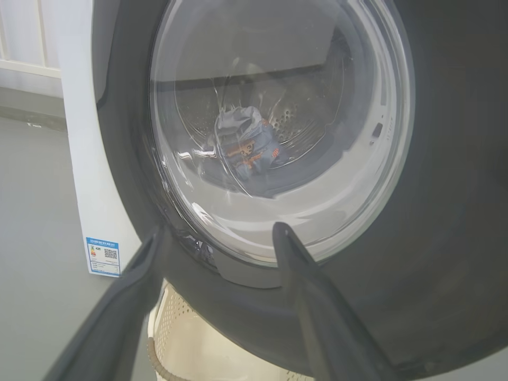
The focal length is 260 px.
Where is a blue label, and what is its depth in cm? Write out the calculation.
Pixel: (102, 257)
Endpoints: (86, 258), (119, 255)
Size in pixels = √((119 − 86)² + (258 − 255)²) = 33 px
Actual size ≈ 7.6 cm
Depth = focal length × actual size / size in pixels = 260 × 7.6 / 33 = 59.9 cm
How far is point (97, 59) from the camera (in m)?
0.320
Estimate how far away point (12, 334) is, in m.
0.473
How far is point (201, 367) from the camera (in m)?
0.509
